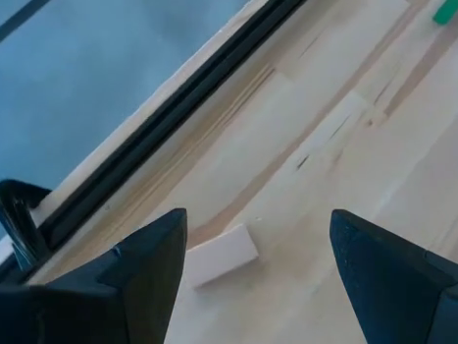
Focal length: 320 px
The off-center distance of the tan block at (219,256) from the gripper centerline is 2.4 cm left.
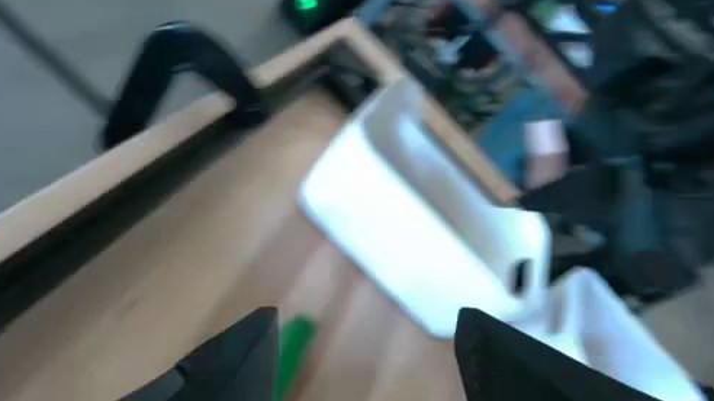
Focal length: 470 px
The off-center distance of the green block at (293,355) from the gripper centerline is 3.3 cm left.
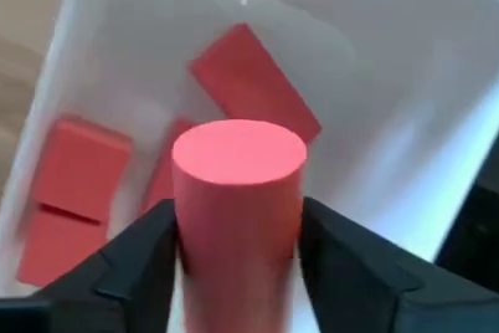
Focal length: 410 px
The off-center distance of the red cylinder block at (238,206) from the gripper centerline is 0.3 cm left.
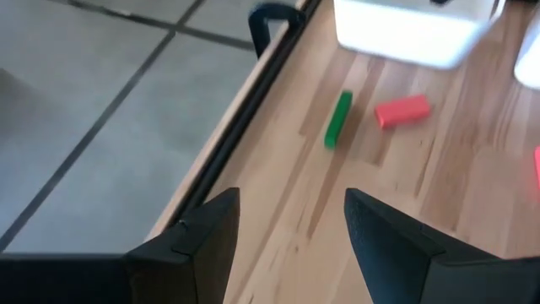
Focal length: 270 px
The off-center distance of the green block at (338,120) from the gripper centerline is 7.3 cm right.
